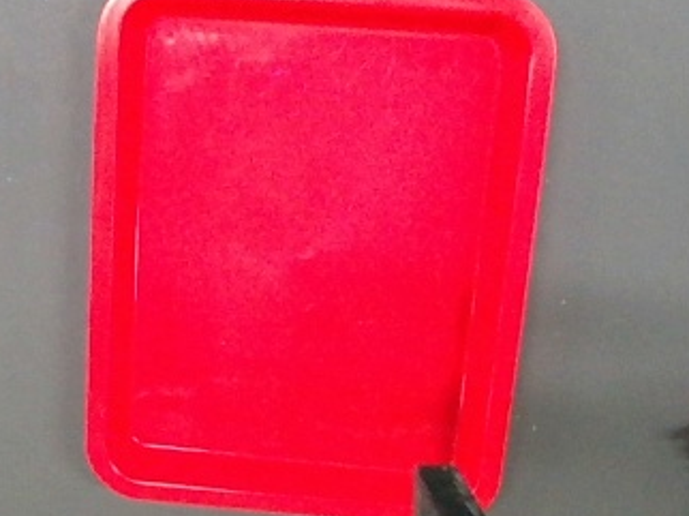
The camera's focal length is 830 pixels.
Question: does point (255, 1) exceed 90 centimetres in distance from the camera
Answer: No

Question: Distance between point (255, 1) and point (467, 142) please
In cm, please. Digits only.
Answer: 15.5

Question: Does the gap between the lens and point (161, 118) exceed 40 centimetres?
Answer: Yes

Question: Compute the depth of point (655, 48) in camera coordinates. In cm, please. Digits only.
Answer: 51.6

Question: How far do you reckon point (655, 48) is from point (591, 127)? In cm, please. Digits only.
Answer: 5.8

